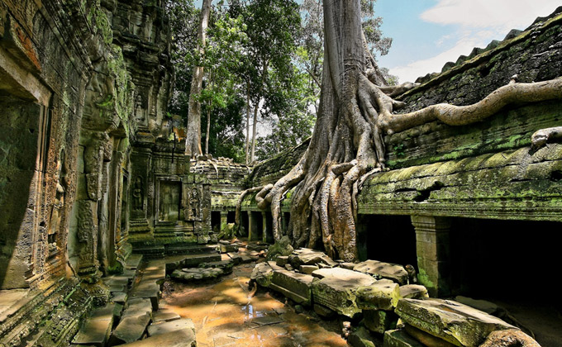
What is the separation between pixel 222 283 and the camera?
5.57 metres

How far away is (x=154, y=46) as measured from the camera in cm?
809

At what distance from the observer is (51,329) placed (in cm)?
201

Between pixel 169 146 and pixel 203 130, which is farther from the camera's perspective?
pixel 203 130

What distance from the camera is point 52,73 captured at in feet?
7.21

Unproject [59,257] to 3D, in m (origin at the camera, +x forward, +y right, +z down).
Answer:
(2.55, -1.93, 0.73)

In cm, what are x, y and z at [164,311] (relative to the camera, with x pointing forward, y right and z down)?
(397, -158, 187)

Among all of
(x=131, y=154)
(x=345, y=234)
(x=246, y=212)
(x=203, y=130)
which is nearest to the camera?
(x=345, y=234)

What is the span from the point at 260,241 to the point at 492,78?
7.58 m

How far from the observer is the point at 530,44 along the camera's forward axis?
4.04 metres

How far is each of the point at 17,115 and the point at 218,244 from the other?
24.1 ft

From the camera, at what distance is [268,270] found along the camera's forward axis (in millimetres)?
5242

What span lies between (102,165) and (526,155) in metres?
4.65

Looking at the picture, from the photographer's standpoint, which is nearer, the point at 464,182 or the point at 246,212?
the point at 464,182

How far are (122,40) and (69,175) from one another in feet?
20.9

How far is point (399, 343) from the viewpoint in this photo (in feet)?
8.91

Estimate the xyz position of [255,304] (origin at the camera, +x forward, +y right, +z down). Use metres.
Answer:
(4.47, -0.38, 2.00)

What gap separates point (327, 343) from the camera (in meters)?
3.26

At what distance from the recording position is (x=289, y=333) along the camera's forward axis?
11.4ft

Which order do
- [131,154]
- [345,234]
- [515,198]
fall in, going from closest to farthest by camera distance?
[515,198] < [345,234] < [131,154]

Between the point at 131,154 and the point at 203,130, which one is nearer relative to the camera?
the point at 131,154

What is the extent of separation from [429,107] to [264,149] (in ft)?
62.2

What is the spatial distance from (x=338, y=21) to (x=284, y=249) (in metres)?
5.81
